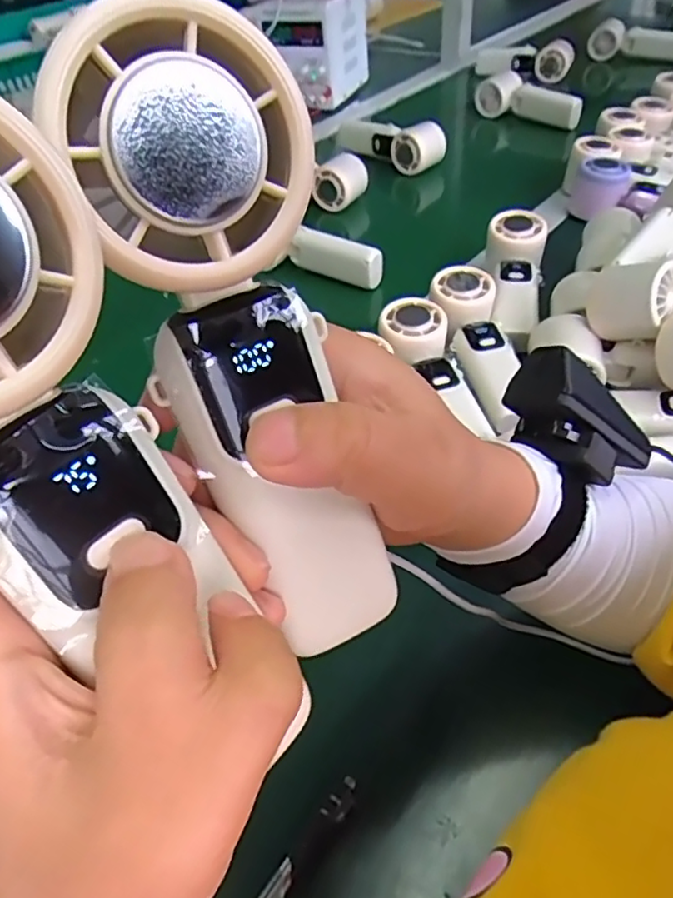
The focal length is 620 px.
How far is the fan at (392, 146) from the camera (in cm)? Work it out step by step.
Edges: (337, 144), (447, 145)
True size: about 16.0 cm
Size in the image = sqrt((447 - 337)^2 + (145 - 144)^2) = 110 px
Distance from the camera = focal length * true size / size in the image = 620 * 16.0 / 110 = 90.2 cm
